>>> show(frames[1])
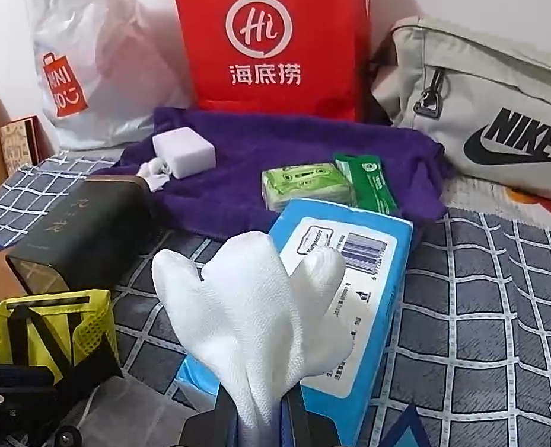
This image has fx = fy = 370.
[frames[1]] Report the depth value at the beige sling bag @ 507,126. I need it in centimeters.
33.9 centimeters

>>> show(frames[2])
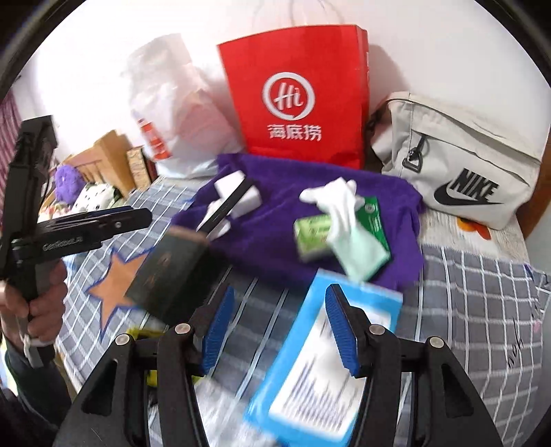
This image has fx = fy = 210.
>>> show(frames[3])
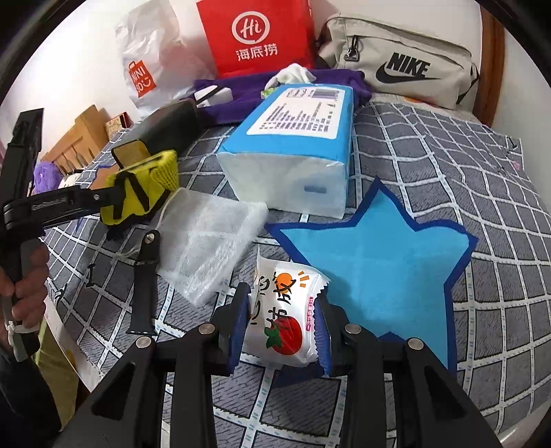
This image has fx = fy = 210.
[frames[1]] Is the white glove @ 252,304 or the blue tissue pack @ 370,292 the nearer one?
the white glove

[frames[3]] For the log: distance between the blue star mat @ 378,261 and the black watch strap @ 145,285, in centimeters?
17.4 centimeters

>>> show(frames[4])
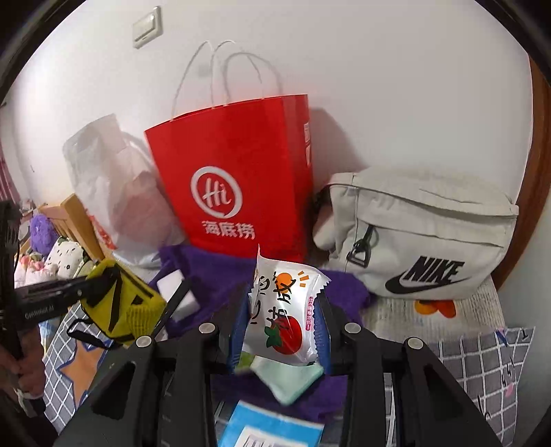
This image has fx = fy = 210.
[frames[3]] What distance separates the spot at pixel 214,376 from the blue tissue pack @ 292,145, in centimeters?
14.8 centimeters

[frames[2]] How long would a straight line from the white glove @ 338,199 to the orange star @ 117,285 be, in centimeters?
38.7 centimeters

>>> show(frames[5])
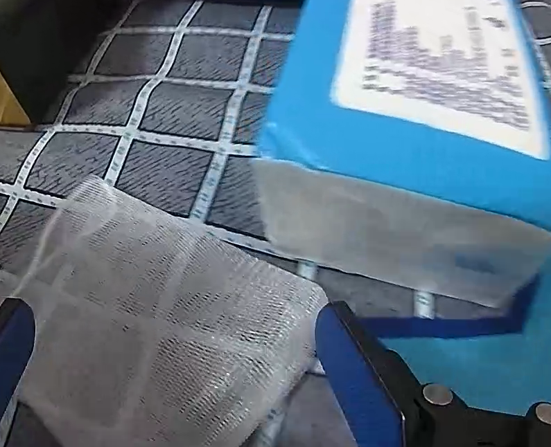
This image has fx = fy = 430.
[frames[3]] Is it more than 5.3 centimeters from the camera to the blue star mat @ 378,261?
yes

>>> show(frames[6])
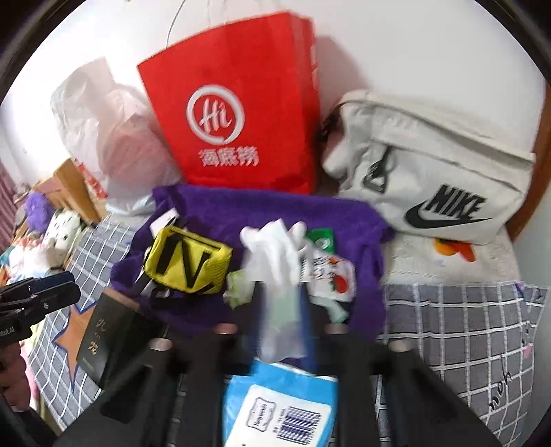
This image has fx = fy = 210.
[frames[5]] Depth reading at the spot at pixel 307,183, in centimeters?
10.6 centimeters

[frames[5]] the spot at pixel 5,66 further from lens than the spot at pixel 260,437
yes

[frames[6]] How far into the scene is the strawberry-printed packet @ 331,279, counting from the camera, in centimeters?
21.5 centimeters

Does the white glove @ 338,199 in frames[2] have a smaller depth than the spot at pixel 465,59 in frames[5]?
no

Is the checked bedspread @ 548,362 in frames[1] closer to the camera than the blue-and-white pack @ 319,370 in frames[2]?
no

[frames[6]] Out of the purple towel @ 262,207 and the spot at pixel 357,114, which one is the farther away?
the purple towel @ 262,207

